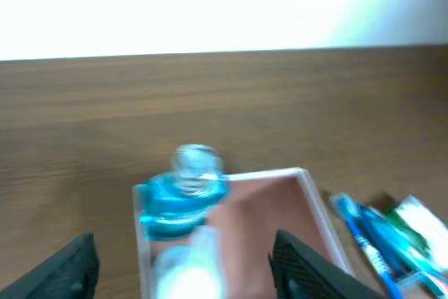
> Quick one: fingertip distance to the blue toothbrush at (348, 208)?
37.1 cm
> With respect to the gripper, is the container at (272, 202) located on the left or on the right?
Right
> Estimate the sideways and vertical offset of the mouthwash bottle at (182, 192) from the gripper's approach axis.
Left: 0.4 cm / down: 5.7 cm
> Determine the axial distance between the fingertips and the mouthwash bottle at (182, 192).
11.3 cm
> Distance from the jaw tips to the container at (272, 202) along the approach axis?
23.7 cm
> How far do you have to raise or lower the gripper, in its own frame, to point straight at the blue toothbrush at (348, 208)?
Down: 17.2 cm
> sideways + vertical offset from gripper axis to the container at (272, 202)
Right: 12.0 cm / down: 16.1 cm
